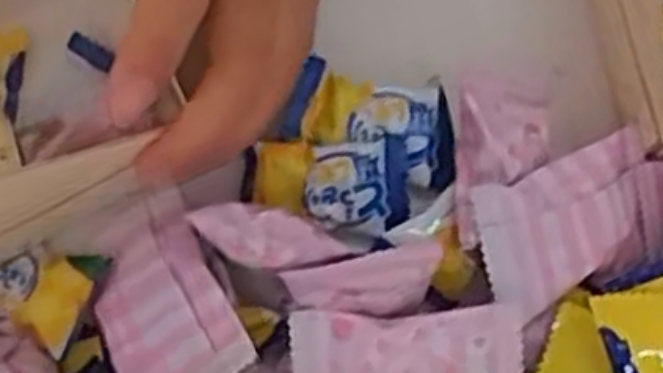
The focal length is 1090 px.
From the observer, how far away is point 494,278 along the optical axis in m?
0.313

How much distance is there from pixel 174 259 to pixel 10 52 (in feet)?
0.308

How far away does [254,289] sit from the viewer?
34.3 cm

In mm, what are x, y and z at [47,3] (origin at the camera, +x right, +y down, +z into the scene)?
(-93, -60, 359)

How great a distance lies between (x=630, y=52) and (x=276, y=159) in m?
0.112

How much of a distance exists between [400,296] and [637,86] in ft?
0.315

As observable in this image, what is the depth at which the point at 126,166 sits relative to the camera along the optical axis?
0.312 m

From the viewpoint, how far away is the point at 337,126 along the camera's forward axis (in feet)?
1.138

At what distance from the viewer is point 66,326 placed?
32.8 cm

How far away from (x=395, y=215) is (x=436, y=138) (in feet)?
0.090

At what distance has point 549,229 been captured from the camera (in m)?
0.312

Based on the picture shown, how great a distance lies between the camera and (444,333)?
0.302 m

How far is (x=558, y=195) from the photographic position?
1.039 ft

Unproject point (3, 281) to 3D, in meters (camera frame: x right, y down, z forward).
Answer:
(-0.100, 0.029, 0.336)

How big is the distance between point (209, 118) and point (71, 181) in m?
0.044

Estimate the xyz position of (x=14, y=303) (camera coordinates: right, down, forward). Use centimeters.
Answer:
(-9.5, 3.5, 33.2)

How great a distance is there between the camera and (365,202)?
0.341 m
